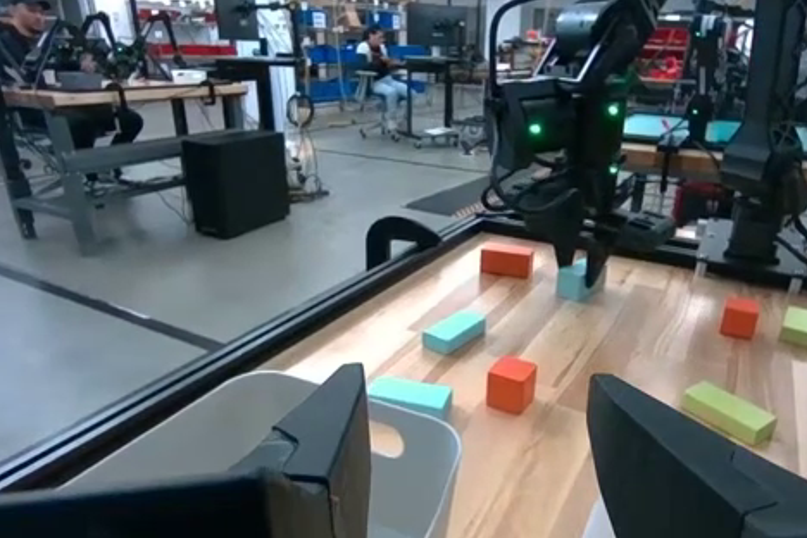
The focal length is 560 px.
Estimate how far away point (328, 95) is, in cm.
489.0
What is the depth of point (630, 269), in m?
0.710
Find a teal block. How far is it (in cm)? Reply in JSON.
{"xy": [459, 328], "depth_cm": 51.2}
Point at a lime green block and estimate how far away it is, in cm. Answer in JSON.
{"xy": [725, 411], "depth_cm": 40.7}
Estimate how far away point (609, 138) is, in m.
0.513
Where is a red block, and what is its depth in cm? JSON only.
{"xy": [509, 387], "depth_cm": 41.5}
